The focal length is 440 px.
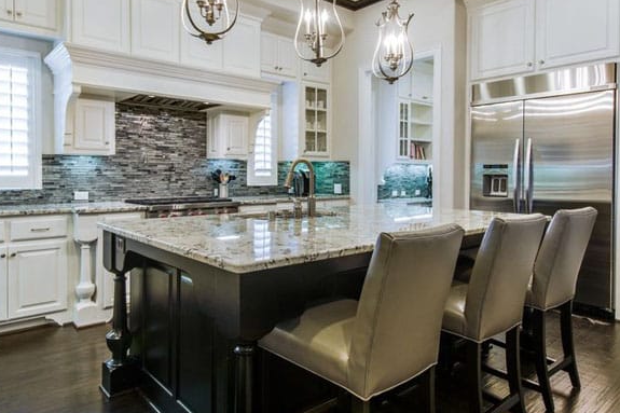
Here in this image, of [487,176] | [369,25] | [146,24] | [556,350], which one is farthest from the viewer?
[369,25]

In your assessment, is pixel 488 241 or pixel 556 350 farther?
pixel 556 350

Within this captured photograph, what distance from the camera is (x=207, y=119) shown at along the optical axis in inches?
186

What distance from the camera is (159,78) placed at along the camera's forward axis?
12.6 ft

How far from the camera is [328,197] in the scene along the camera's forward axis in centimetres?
541

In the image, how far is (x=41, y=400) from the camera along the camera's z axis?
2.35 metres

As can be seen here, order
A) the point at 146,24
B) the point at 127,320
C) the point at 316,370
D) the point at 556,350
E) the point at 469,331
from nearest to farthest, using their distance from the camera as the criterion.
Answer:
the point at 316,370 → the point at 469,331 → the point at 127,320 → the point at 556,350 → the point at 146,24

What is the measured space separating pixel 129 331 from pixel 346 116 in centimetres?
382

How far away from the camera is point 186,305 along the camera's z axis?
2019 mm

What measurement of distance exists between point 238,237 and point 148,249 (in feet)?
1.61

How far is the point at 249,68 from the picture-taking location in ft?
14.6

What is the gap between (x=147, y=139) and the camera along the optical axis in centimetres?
430

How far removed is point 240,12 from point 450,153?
2.56 metres

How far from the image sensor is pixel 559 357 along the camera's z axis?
303cm

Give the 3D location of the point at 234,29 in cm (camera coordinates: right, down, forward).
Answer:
(-77, -179, 434)

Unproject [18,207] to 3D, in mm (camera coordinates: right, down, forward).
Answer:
(-2284, 6, 3379)

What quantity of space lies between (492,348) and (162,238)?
8.00ft

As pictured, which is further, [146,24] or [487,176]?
[487,176]

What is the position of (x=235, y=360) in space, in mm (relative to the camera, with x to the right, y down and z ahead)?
(-288, 583, 1729)

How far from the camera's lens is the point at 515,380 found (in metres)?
2.17

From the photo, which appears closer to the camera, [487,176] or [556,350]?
[556,350]

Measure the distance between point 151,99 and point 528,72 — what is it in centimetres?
349

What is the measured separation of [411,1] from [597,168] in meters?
2.48
